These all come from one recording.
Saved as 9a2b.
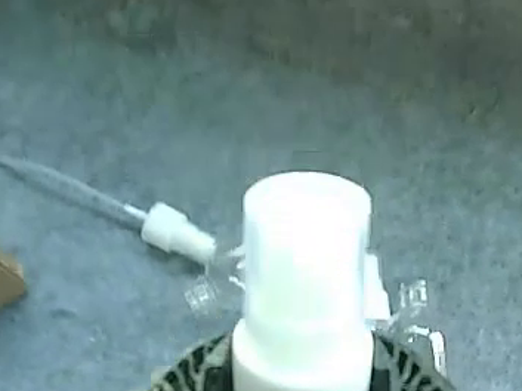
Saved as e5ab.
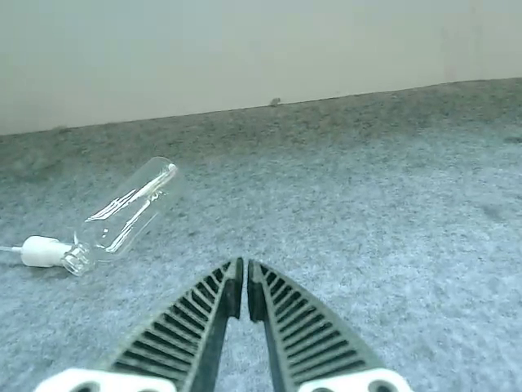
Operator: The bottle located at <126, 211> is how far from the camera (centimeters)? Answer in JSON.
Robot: {"result_cm": 32.1}
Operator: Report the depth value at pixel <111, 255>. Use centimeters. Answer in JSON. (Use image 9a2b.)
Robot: {"result_cm": 38.6}
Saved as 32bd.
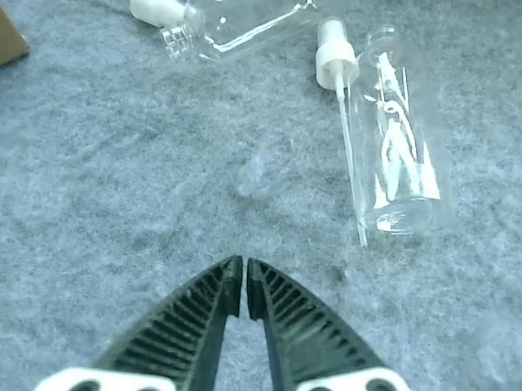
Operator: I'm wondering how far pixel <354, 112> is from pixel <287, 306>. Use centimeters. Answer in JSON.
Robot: {"result_cm": 13.5}
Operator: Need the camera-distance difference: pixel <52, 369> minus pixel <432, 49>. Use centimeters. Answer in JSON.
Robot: {"result_cm": -7.4}
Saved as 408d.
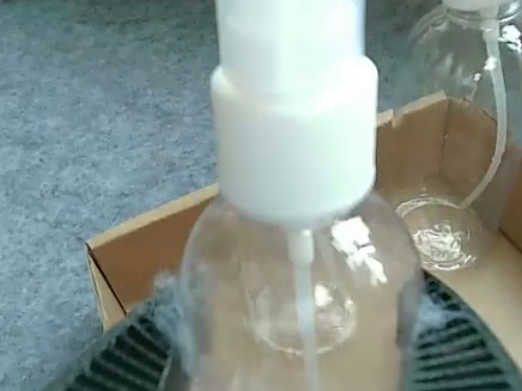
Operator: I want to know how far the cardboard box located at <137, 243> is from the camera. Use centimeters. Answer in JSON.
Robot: {"result_cm": 19.4}
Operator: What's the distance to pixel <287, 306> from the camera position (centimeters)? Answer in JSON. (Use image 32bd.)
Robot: {"result_cm": 10.5}
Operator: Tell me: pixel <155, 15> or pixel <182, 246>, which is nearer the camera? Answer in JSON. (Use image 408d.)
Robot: {"result": "pixel <182, 246>"}
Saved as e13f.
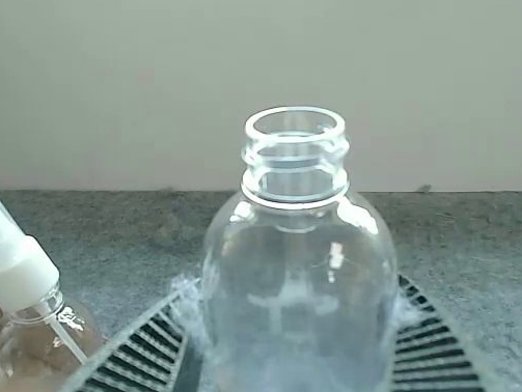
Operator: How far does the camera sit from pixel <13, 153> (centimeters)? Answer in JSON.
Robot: {"result_cm": 43.9}
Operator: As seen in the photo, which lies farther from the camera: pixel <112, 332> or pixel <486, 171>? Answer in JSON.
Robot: {"result": "pixel <486, 171>"}
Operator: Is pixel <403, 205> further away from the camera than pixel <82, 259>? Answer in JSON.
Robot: {"result": true}
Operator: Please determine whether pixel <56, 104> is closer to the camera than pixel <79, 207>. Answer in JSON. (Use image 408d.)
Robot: {"result": false}
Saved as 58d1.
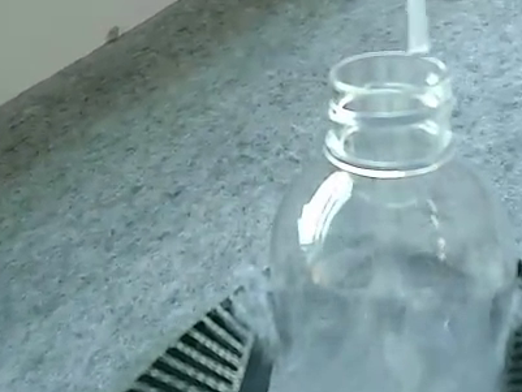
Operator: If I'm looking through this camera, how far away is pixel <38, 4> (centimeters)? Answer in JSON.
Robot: {"result_cm": 44.6}
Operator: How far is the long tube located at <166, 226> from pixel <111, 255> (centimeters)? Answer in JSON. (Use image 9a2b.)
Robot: {"result_cm": 4.0}
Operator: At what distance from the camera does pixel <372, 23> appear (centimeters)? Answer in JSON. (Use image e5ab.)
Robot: {"result_cm": 39.3}
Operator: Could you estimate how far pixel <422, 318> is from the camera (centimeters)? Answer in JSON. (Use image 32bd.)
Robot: {"result_cm": 16.2}
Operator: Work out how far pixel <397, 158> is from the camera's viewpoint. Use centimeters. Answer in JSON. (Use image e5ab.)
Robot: {"result_cm": 33.7}
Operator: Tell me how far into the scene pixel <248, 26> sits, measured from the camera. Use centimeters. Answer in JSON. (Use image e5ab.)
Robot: {"result_cm": 39.2}
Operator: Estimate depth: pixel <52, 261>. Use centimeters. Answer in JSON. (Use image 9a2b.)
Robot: {"result_cm": 38.8}
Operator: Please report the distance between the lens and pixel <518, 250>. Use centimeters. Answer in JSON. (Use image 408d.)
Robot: {"result_cm": 21.0}
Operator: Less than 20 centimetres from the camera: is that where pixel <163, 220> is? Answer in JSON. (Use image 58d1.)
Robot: {"result": false}
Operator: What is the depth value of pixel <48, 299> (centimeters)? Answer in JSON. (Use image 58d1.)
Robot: {"result_cm": 29.5}
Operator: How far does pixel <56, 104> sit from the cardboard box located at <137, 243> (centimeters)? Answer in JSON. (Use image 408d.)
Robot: {"result_cm": 16.0}
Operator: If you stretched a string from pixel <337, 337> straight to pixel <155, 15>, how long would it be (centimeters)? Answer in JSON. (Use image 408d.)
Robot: {"result_cm": 31.8}
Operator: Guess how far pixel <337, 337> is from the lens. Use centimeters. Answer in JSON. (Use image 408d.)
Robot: {"result_cm": 10.5}
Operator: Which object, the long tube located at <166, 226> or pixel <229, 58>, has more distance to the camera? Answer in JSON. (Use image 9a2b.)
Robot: {"result": "pixel <229, 58>"}
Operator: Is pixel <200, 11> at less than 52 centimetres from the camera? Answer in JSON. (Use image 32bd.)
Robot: {"result": true}
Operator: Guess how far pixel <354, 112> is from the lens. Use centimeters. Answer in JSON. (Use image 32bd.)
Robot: {"result_cm": 20.7}
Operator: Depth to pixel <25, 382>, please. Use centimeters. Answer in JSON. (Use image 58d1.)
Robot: {"result_cm": 26.3}
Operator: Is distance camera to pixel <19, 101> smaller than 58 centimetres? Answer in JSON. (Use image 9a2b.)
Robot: {"result": true}
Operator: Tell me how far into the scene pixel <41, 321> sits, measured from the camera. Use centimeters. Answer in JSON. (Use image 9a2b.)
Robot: {"result_cm": 37.4}
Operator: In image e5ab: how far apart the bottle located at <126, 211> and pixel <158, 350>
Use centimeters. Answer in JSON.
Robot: {"result_cm": 25.8}
